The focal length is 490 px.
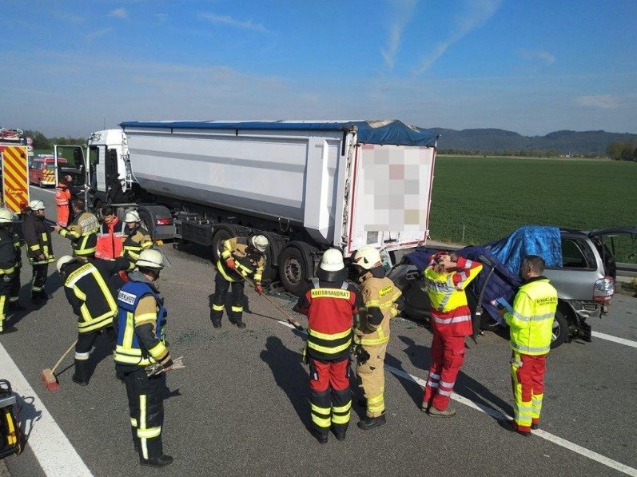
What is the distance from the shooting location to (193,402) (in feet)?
16.2

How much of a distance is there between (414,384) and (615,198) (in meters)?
36.0

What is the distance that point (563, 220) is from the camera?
23.3 m

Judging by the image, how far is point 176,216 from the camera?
1305 centimetres

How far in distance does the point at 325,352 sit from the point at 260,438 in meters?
1.03

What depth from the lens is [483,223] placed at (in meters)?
20.8

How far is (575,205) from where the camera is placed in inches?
1180

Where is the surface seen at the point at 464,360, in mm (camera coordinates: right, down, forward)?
(1858, 1553, 6250)

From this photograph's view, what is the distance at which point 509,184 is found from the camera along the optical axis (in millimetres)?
46500

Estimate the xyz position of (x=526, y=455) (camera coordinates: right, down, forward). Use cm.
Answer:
(179, 187, 424)

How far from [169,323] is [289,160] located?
140 inches

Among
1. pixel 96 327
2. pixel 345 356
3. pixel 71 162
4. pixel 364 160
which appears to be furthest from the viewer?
pixel 71 162

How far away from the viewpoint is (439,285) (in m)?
4.71

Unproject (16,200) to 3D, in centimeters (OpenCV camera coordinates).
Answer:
(-789, -98, 1284)

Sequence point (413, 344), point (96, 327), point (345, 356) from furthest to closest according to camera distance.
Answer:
point (413, 344), point (96, 327), point (345, 356)

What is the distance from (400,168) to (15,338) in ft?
21.5

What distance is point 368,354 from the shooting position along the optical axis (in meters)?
4.46

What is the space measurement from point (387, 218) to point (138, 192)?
28.7ft

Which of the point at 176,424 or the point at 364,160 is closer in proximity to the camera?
the point at 176,424

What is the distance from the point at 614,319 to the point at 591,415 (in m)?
3.83

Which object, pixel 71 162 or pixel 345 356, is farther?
pixel 71 162

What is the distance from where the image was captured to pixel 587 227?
21.2 meters

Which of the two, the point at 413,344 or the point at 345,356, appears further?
the point at 413,344
